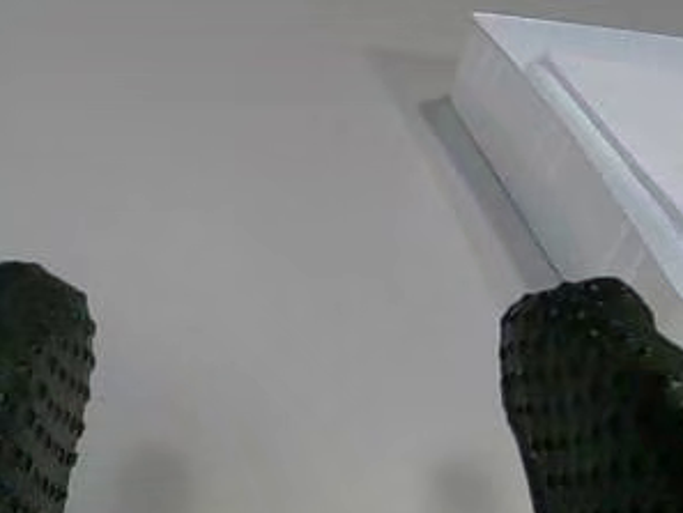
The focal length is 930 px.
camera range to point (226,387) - 18.6 cm
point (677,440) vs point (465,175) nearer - point (677,440)
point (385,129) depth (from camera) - 28.9 cm
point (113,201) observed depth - 22.5 cm
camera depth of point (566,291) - 9.4 cm
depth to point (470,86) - 29.8 cm
